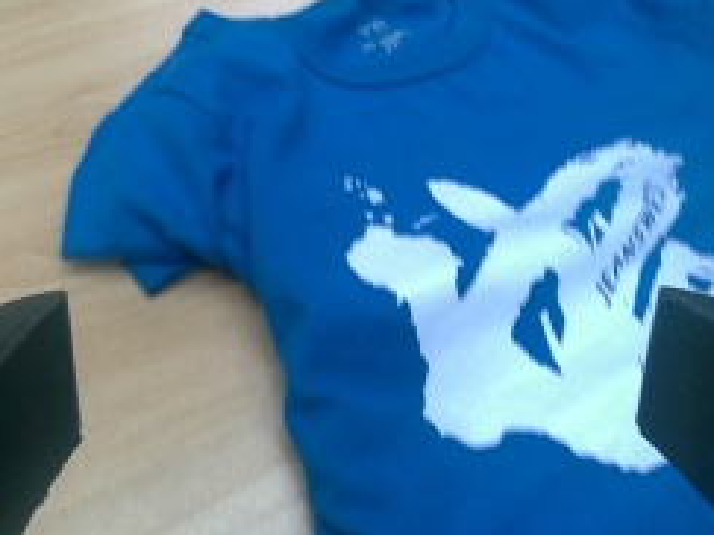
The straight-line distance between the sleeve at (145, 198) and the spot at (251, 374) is 63 mm.
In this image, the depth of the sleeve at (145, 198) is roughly 191 mm.
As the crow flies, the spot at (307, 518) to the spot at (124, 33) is 217 mm.
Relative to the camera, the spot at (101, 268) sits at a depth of 197 mm.
